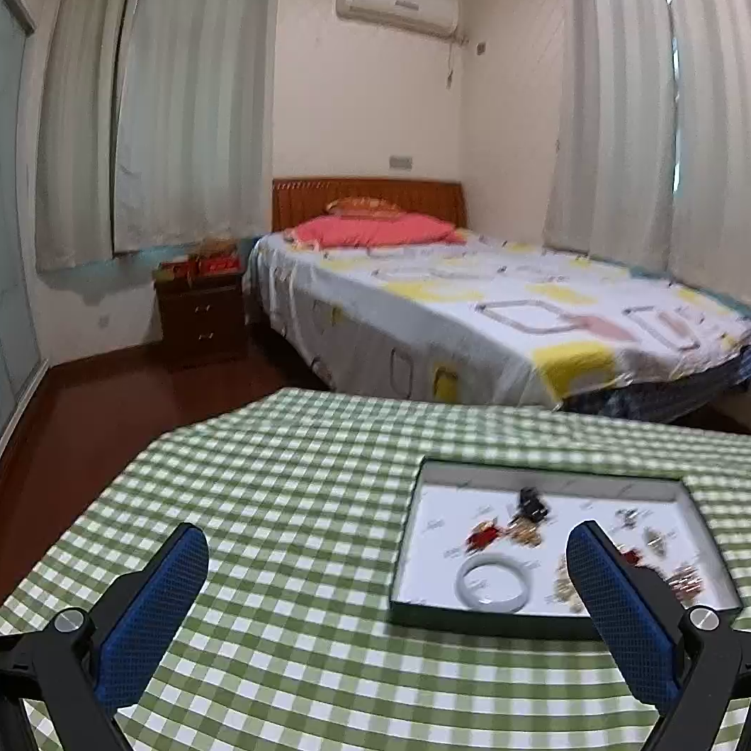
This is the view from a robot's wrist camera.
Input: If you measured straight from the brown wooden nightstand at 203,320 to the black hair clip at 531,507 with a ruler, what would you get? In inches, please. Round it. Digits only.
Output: 79
